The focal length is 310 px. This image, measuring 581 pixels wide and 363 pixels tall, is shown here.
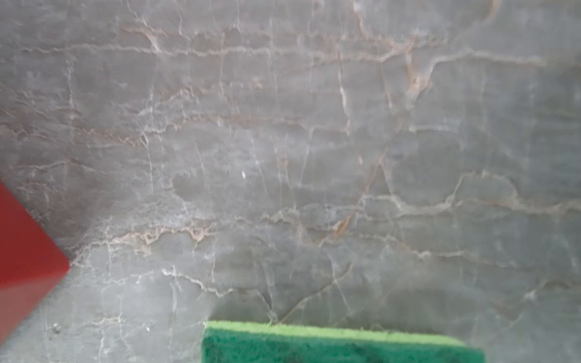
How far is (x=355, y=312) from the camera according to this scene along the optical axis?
153mm

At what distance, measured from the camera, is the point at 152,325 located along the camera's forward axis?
131mm

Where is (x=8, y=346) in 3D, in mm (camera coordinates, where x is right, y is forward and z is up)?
(-130, 115, -71)

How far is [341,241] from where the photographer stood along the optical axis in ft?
0.52

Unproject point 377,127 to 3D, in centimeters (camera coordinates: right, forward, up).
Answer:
(4.2, 17.2, 2.5)

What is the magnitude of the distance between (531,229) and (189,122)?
177 millimetres

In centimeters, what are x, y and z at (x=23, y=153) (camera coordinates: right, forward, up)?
(-13.2, 13.1, 1.4)

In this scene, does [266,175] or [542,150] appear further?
[542,150]

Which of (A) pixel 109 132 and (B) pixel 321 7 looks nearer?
(A) pixel 109 132

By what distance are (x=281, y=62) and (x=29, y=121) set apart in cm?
13.2

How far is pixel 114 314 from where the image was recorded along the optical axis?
128 millimetres

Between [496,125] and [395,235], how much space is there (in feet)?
0.25

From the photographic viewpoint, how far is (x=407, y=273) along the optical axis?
0.531 ft

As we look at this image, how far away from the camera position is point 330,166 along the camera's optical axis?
0.16m

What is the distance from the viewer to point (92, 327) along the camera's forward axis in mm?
125

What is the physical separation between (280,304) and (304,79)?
10.7 cm

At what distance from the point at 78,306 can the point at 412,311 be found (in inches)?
6.27

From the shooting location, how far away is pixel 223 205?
14.8cm

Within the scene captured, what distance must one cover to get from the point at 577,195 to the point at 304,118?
141 millimetres

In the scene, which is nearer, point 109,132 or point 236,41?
point 109,132

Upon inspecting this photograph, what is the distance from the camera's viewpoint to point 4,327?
0.334 feet
